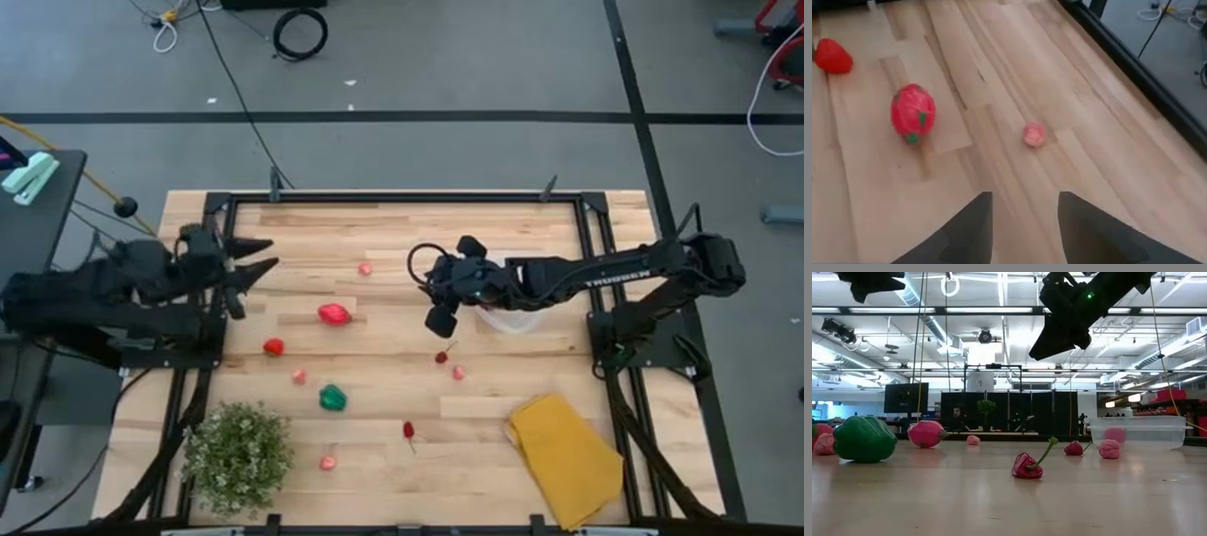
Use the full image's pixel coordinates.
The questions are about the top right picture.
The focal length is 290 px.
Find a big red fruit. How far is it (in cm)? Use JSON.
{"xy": [913, 113], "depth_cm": 29.1}
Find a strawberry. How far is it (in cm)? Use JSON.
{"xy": [833, 56], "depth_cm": 35.0}
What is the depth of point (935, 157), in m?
0.314
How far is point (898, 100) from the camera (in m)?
0.298
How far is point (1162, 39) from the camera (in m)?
2.003
